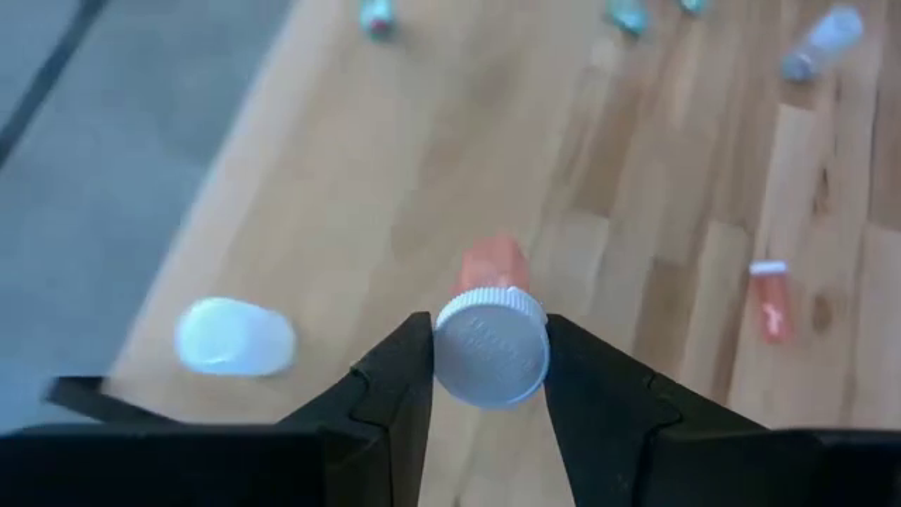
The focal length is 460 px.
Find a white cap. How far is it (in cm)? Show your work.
Pixel: (493, 347)
Edge pixels: (492, 288), (492, 407)
Size in the image = 407 - 288 = 119 px
Actual size ≈ 2.6 cm
Distance = focal length * actual size / size in the image = 460 * 2.6 / 119 = 10.1 cm
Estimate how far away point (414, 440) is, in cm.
7.3
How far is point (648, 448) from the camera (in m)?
0.06
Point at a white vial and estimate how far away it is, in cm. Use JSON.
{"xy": [836, 33], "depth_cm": 40.0}
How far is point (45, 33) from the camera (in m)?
1.44
